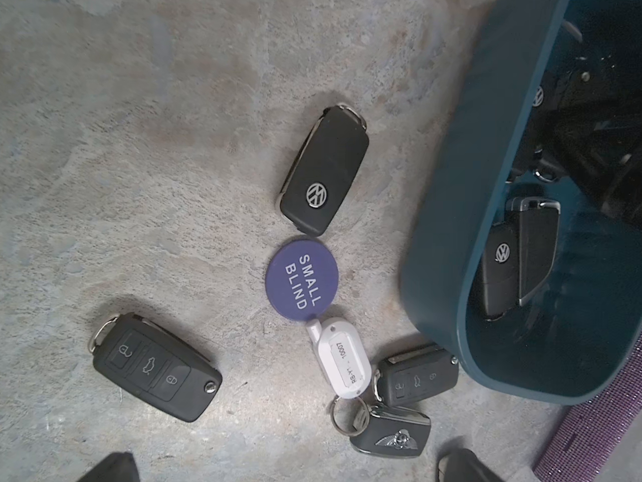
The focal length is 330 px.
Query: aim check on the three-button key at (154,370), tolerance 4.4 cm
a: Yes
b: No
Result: b
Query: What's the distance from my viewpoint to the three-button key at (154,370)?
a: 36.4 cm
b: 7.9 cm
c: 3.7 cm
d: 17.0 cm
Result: d
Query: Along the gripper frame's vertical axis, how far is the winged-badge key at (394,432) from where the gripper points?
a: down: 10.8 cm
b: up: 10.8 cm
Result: a
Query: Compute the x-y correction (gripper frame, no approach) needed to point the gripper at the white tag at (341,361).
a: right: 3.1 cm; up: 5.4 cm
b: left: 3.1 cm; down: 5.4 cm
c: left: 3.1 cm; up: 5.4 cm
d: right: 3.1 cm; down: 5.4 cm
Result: d
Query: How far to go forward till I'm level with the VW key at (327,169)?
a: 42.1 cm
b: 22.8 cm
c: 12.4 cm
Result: c
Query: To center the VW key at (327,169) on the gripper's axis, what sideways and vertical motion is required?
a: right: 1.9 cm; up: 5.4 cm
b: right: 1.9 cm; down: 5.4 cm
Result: a
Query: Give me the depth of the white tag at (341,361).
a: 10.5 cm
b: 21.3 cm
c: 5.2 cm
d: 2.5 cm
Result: b
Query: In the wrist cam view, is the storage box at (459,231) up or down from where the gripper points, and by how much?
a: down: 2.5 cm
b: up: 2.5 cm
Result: b
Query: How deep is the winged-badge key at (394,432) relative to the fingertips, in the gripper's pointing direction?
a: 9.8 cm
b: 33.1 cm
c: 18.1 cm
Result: a
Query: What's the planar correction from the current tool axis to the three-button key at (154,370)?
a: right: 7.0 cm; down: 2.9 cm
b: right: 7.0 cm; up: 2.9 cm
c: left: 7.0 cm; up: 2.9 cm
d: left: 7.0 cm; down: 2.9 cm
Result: d
